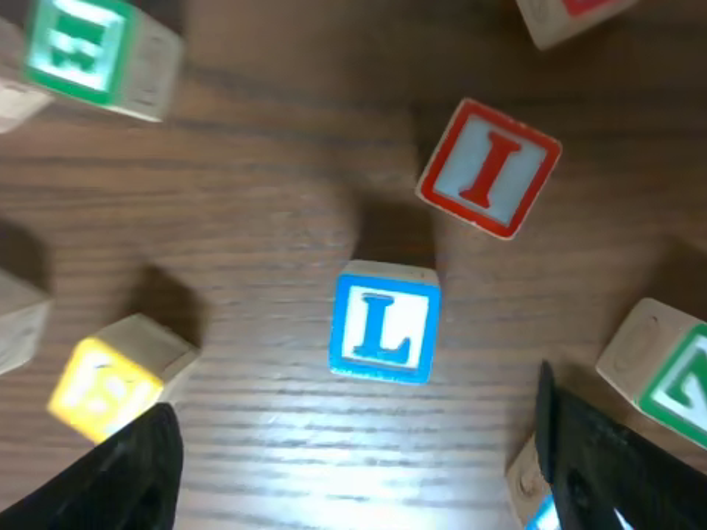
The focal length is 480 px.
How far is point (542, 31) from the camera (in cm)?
14.0
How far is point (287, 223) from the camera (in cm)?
16.8
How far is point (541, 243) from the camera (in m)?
0.159
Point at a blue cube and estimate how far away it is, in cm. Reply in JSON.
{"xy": [388, 304], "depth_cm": 13.6}
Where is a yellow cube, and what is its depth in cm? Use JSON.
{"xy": [128, 367], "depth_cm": 15.0}
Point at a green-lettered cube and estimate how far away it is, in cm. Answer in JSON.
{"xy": [106, 53], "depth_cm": 13.7}
